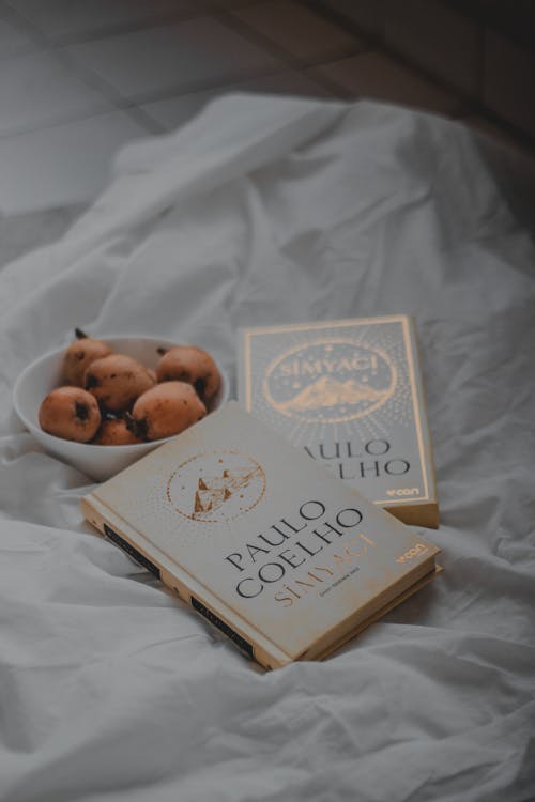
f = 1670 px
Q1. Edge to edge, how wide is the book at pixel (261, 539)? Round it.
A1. 0.12 metres

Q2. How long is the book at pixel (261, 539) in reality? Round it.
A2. 0.20 metres

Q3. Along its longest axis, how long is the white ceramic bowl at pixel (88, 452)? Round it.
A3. 0.14 metres

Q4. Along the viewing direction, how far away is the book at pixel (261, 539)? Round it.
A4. 1.06 metres

